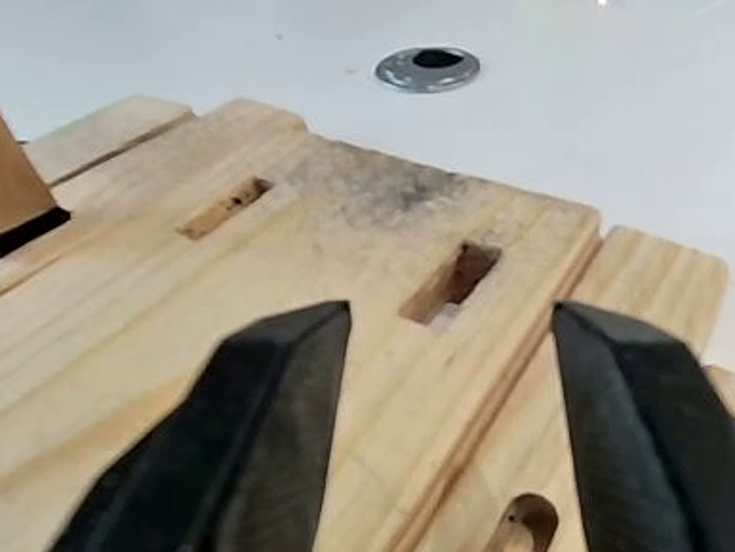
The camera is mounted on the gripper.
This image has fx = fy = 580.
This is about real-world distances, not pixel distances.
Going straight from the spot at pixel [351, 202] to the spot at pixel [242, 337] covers 0.115 meters.
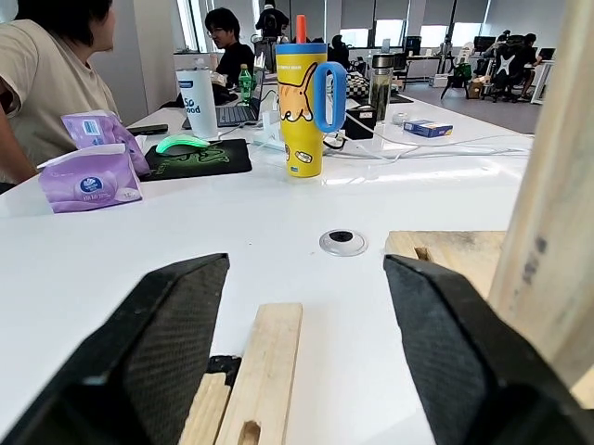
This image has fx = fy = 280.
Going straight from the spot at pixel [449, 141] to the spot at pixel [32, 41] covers 1.163 meters.
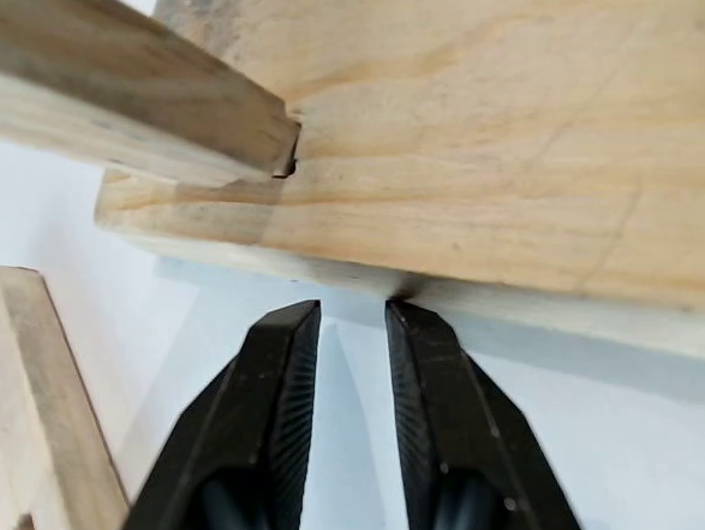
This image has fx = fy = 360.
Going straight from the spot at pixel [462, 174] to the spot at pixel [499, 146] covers 0.007 meters.
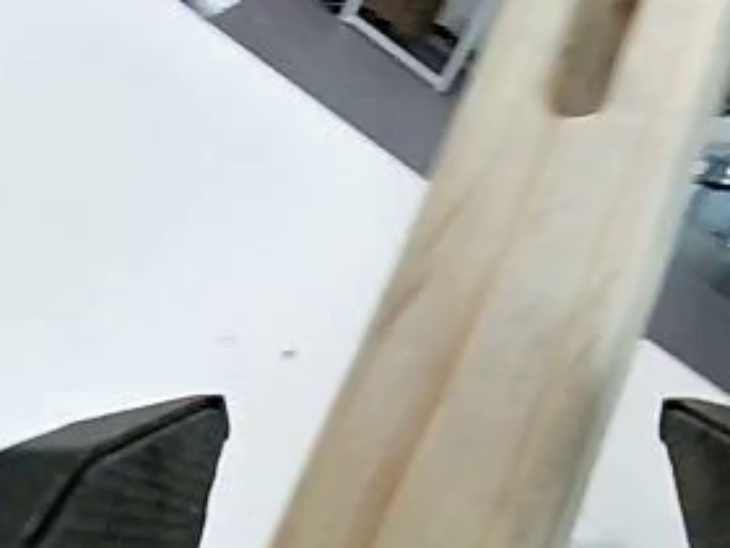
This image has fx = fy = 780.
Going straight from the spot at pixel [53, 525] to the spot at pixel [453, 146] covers 0.087 meters.
